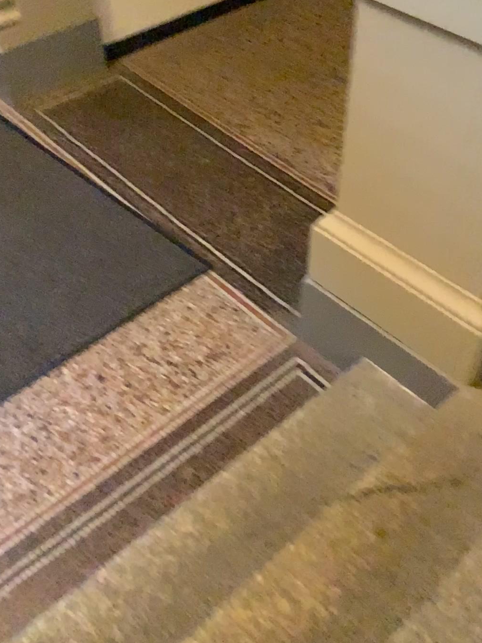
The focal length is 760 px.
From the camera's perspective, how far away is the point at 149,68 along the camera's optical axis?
3877 mm

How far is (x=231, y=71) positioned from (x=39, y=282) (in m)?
1.72

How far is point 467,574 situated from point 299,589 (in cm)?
37

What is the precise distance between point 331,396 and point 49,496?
33.9 inches

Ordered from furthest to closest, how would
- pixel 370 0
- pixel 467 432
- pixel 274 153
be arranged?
pixel 274 153, pixel 467 432, pixel 370 0

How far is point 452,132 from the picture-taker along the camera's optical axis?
1716 millimetres

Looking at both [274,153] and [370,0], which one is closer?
[370,0]

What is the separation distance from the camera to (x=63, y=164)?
3.31 meters

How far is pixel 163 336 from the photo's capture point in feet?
8.55

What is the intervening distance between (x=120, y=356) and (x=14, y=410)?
14.9 inches

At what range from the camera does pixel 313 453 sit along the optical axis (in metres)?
2.11

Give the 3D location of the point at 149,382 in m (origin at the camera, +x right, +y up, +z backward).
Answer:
(-0.30, -0.20, -2.47)

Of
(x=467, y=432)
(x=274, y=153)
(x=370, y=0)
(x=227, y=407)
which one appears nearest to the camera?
(x=370, y=0)

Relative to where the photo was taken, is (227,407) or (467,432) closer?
(467,432)

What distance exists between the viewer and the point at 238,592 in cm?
177

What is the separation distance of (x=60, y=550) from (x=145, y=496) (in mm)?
269

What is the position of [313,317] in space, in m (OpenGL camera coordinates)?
(0.24, 0.01, -2.46)

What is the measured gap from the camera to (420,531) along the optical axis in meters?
1.78

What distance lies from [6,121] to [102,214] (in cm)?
89

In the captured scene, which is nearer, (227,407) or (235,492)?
(235,492)

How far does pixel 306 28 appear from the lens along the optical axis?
4233mm

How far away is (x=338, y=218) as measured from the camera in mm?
2152

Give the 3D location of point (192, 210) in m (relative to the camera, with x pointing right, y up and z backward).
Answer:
(-0.20, 0.45, -3.09)
